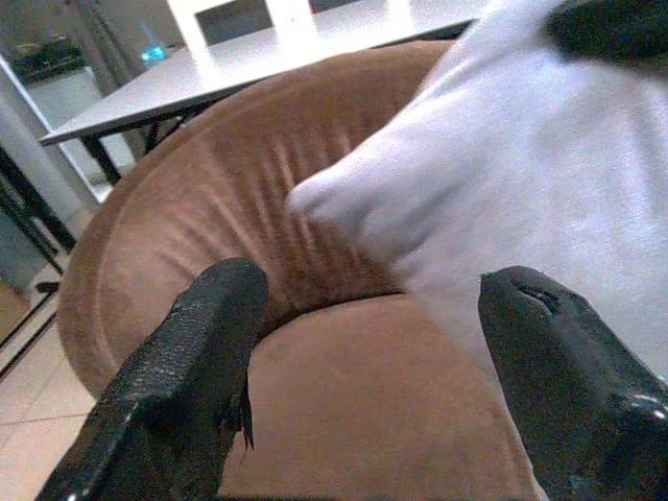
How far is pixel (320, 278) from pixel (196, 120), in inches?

About 13.1 in.

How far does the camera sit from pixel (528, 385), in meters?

Approximately 0.079 m.

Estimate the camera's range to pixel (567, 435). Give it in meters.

Roughly 0.068 m from the viewpoint.

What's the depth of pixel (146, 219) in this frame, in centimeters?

It's about 61.2 cm away.

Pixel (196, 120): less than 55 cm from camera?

no

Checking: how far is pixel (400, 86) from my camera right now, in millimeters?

Pixel (400, 86) sits about 626 mm away.

